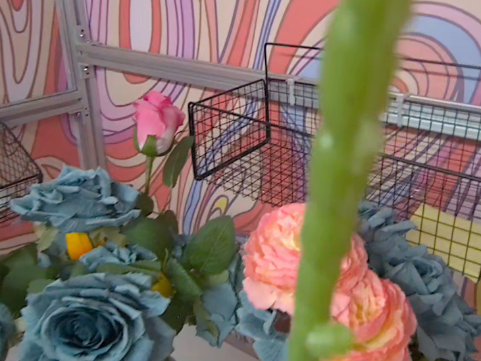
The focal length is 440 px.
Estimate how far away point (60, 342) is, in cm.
28.9
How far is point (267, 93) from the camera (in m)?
0.614
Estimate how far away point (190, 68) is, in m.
0.703
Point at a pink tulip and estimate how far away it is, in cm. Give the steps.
Pixel: (160, 117)
Opposite edges: (139, 149), (166, 97)
Span in pixels = sqrt((166 - 139)^2 + (149 - 97)^2) = 59 px
True span ≈ 5.4 cm
Distance = focal length * true span / span in pixels = 440 * 5.4 / 59 = 40.3 cm
